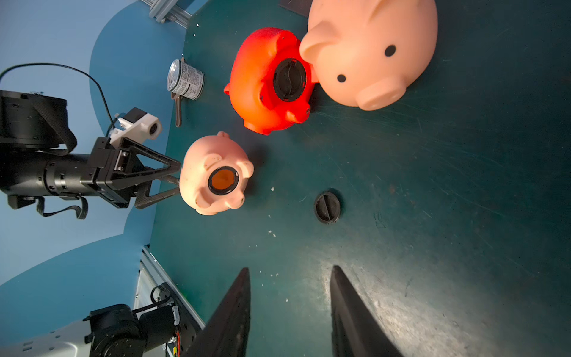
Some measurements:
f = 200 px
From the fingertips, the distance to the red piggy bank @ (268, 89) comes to 191 mm.
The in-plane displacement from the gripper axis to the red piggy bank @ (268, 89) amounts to 21 mm to the left and 61 mm up.
